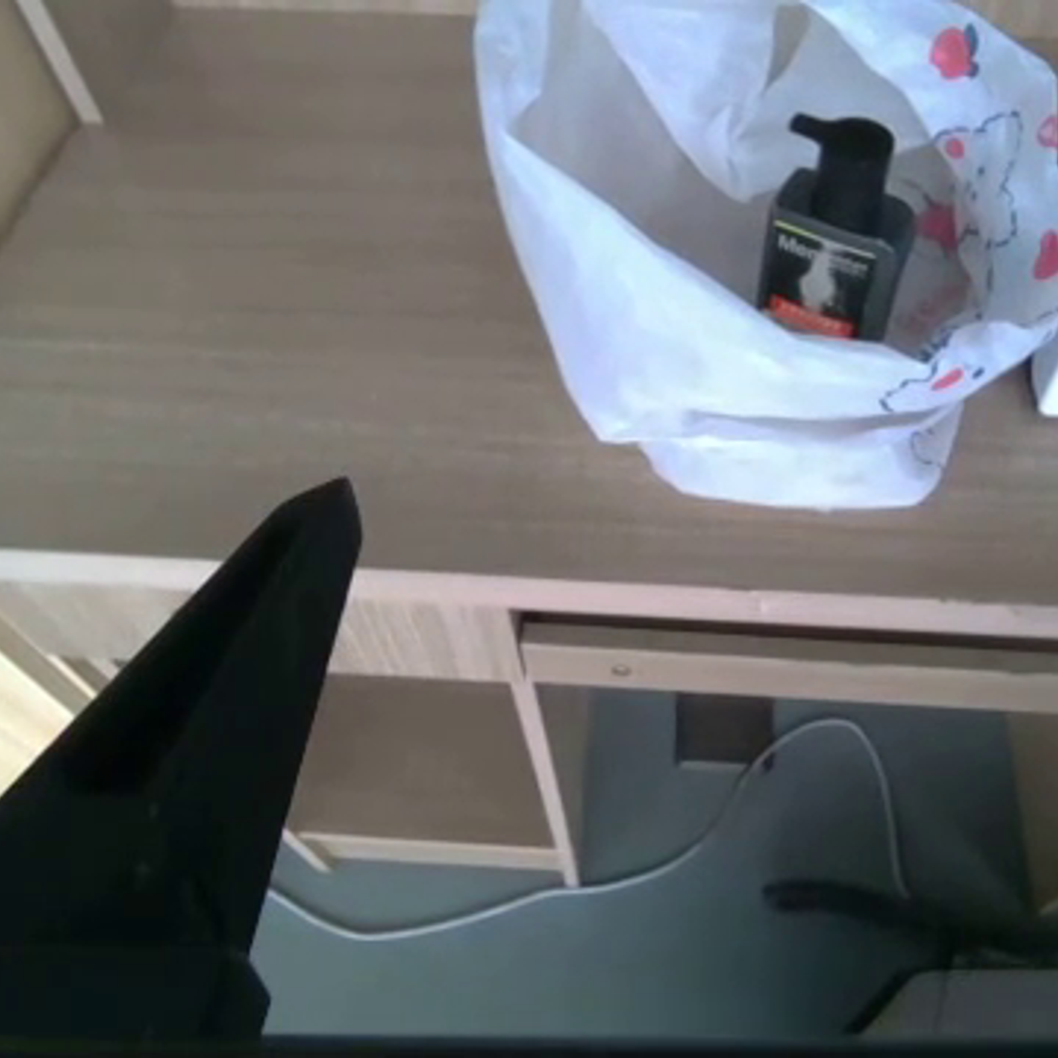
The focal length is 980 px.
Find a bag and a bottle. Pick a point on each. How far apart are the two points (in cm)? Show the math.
Bag: pixel (645, 92), depth ≈ 53.1 cm
Bottle: pixel (841, 233), depth ≈ 42.8 cm
Gap across the image ≈ 14.0 cm
Depth gap = 53.1 - 42.8 = 10.3 cm
Distance = √(gap across the image² + depth gap²) = √(14.0² + 10.3²) = 17.4 cm
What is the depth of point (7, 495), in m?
0.472
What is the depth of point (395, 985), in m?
1.011
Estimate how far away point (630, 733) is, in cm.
115.4
